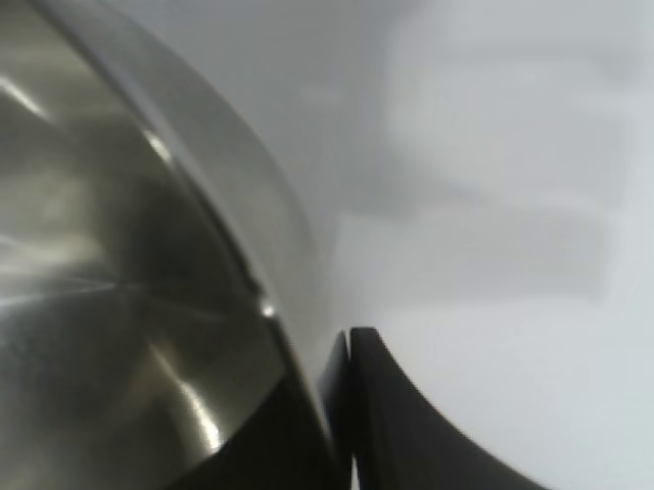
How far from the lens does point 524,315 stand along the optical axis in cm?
17.9

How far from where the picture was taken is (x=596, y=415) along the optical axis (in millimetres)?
174

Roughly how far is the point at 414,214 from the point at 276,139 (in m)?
0.061

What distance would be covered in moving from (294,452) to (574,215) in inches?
5.28

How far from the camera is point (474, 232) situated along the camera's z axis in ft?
0.595

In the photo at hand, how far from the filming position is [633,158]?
16.3 centimetres

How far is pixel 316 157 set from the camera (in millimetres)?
199

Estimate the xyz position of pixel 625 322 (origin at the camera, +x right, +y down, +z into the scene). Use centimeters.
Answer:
(9.4, 2.8, 16.8)

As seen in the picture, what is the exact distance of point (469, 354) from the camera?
186 mm

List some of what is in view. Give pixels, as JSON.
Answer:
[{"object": "bowl", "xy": [124, 256]}]

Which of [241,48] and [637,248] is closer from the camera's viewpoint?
[637,248]

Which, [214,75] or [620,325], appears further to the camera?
[214,75]

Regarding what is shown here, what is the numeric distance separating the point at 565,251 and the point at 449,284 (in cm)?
3.9

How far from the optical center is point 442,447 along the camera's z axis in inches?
2.85

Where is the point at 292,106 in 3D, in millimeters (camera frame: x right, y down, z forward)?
(-14, -49, 201)

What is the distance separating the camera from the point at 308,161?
20.0 centimetres

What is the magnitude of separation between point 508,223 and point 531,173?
0.018 m
